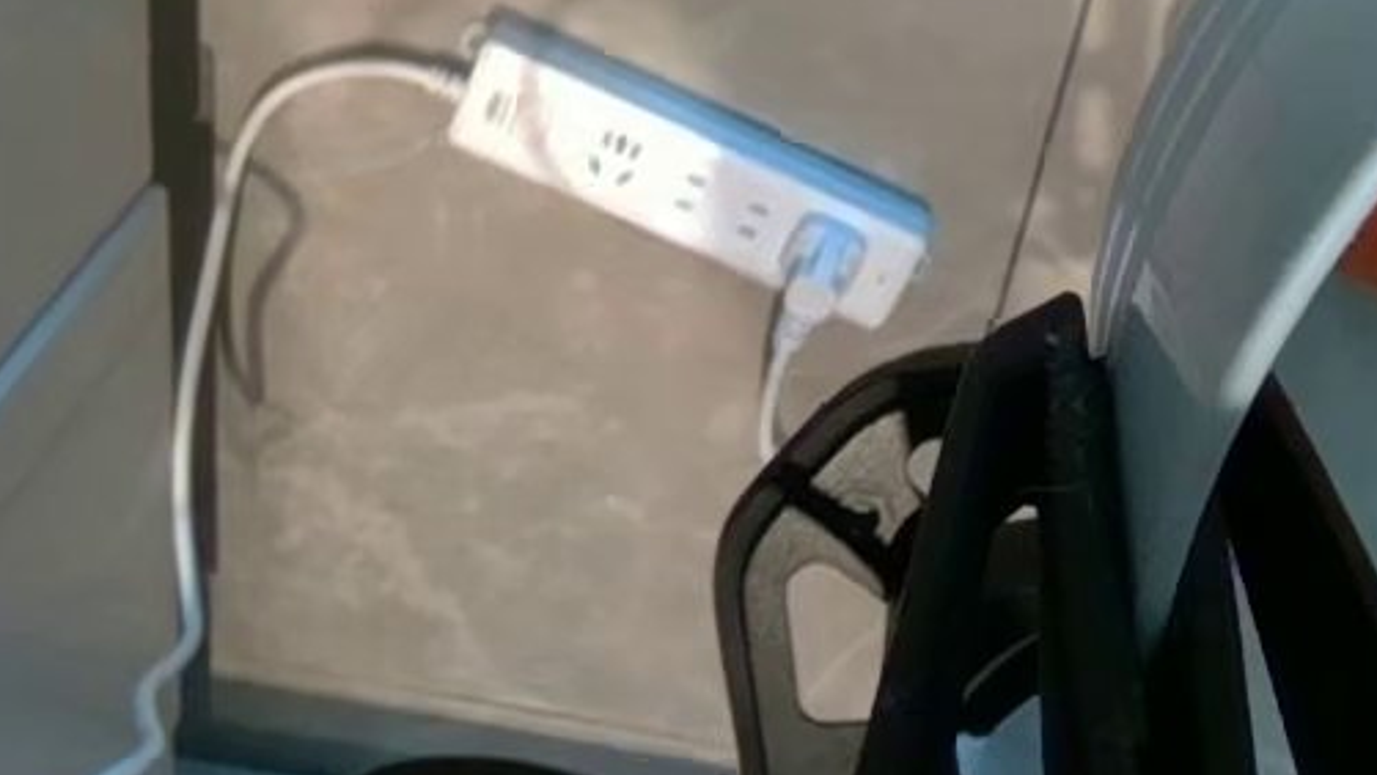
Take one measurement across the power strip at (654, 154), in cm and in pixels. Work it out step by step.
Physical size ≈ 20.9 cm
Edge pixels: (472, 74), (920, 271)
Size in pixels = √((920 - 472)² + (271 - 74)²) = 489 px
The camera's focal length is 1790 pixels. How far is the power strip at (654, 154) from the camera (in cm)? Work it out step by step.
Distance from the camera = focal length × physical size / size in pixels = 1790 × 20.9 / 489 = 76.5 cm
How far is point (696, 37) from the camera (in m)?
0.766
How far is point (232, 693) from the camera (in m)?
0.998
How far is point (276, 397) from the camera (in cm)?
87.8
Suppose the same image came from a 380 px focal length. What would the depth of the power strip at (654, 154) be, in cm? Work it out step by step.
Distance from the camera = focal length × physical size / size in pixels = 380 × 20.9 / 489 = 16.2 cm
